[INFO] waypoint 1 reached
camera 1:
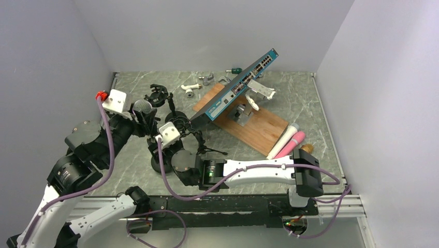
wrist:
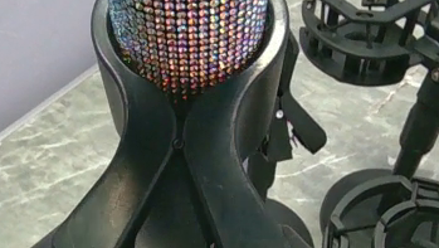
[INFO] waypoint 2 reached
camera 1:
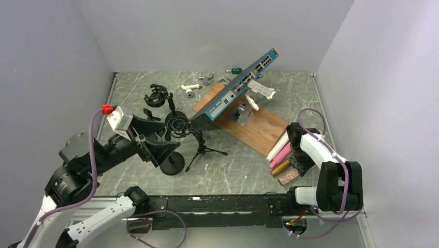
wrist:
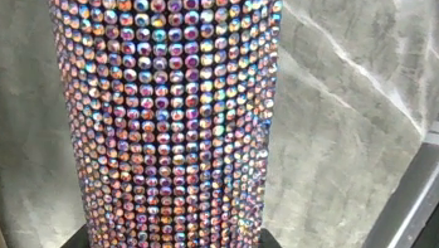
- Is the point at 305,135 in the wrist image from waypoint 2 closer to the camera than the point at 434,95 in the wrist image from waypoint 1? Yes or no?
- Yes
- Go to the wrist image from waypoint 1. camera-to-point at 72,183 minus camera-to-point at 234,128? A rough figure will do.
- 40 cm
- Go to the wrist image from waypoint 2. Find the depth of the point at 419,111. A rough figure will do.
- 19 cm
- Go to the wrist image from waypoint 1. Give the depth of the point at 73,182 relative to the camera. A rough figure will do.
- 52 cm
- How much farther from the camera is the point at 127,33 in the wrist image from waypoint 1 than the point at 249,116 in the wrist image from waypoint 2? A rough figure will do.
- 2 cm
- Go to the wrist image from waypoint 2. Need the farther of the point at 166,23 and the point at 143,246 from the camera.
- The point at 143,246
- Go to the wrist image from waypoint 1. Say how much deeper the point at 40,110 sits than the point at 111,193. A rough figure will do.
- 49 cm
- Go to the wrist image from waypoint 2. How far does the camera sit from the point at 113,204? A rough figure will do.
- 10 cm
